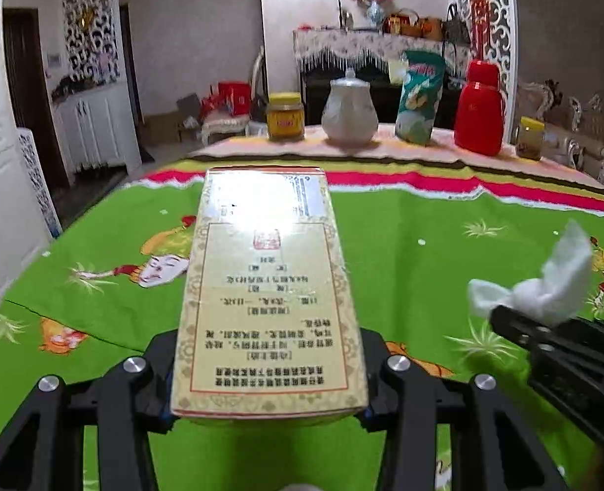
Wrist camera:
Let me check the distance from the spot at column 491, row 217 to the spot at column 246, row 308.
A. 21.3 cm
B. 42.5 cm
B. 42.5 cm
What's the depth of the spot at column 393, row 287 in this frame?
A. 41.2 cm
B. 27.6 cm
B. 27.6 cm
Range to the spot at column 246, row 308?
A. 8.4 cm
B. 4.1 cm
A. 8.4 cm
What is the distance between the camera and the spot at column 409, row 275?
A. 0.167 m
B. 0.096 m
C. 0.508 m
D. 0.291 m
D. 0.291 m
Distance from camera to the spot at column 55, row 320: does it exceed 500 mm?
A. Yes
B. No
B. No
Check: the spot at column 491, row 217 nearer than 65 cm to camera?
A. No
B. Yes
B. Yes
